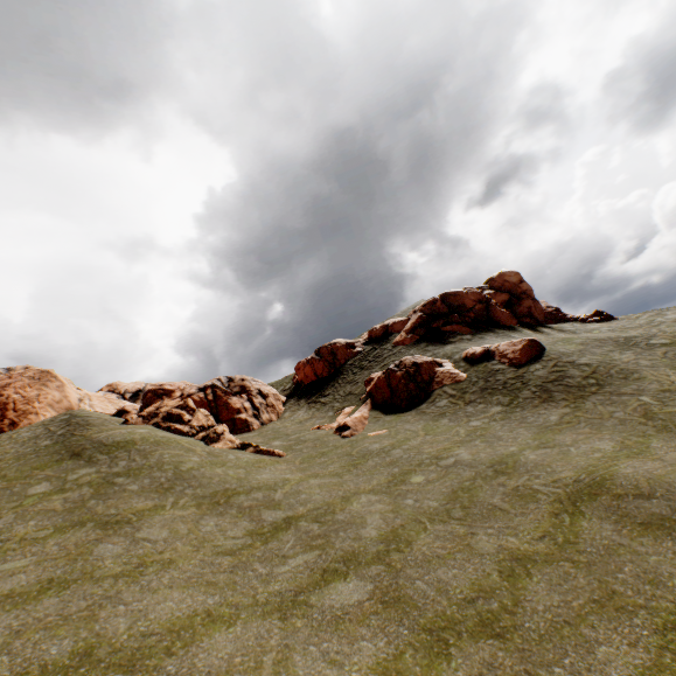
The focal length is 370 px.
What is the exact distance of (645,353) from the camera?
2214cm

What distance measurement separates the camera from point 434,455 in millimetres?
17090

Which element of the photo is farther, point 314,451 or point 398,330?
point 398,330

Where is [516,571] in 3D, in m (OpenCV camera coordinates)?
(4.29, 5.64, 9.09)

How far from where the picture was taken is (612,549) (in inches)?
362

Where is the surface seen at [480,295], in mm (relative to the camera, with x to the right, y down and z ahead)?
(13577, -3937, 36179)

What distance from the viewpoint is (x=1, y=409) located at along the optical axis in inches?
1008

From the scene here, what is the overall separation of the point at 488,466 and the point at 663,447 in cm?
573

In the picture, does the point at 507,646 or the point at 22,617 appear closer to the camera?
the point at 507,646

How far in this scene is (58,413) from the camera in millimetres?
28447

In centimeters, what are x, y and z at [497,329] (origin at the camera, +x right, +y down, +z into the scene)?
(1437, -66, 3412)

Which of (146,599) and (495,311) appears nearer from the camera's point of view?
(146,599)

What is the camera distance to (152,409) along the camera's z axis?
2587 cm

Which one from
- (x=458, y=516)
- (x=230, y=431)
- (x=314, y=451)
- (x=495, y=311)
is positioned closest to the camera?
(x=458, y=516)

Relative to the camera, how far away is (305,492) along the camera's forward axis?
592 inches

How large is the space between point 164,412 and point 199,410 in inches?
90.6

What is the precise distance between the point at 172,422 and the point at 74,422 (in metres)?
6.30

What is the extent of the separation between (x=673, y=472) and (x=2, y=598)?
60.4 feet

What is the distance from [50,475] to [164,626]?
1199 cm

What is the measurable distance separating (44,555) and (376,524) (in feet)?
32.6

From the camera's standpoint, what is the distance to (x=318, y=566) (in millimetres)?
10280

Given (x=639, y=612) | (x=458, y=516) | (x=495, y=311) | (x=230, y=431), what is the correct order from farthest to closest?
(x=495, y=311) > (x=230, y=431) > (x=458, y=516) > (x=639, y=612)

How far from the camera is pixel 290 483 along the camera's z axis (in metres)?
15.8
